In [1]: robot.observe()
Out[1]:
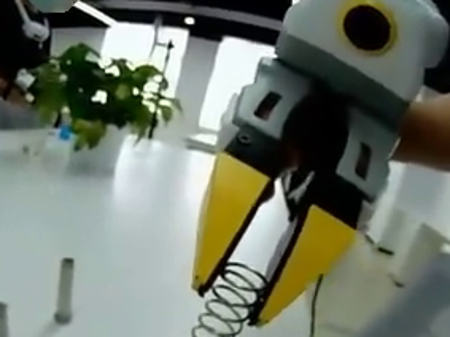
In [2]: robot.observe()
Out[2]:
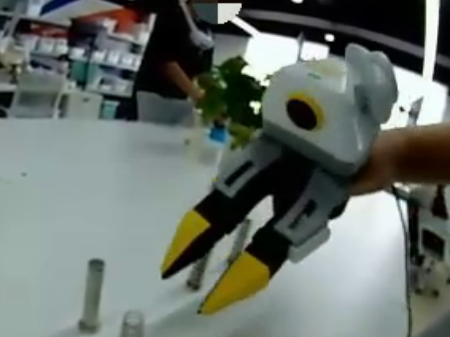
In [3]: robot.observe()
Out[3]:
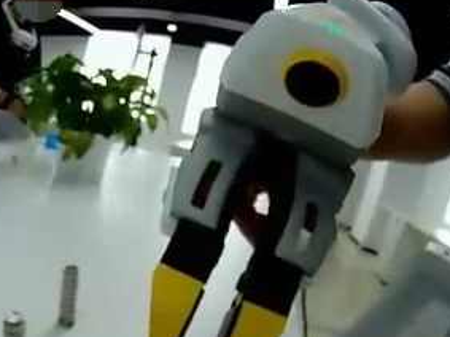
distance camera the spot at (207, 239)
0.14 m
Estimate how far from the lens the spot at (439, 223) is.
3.98 m
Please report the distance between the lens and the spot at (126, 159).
1.37 m
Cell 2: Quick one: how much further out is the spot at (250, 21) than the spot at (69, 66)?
1.73 m
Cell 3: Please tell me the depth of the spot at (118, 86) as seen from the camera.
0.81 m
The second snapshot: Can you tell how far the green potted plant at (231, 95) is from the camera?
0.99 m
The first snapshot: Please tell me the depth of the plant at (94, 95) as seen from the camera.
0.79 m
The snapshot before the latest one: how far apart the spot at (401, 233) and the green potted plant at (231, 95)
0.63 m
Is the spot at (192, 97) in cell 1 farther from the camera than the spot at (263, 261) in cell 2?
yep
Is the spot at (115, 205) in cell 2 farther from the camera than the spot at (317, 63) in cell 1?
yep
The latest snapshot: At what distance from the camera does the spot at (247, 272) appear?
0.14 m
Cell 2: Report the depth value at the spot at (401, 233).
0.88 m
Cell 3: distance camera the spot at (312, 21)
0.12 m
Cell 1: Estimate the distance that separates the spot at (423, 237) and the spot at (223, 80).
3.52 m
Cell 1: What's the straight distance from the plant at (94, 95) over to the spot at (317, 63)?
0.74 m
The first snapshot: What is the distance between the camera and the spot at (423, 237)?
3.46 m
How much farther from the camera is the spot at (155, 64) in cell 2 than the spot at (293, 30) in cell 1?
1.32 m
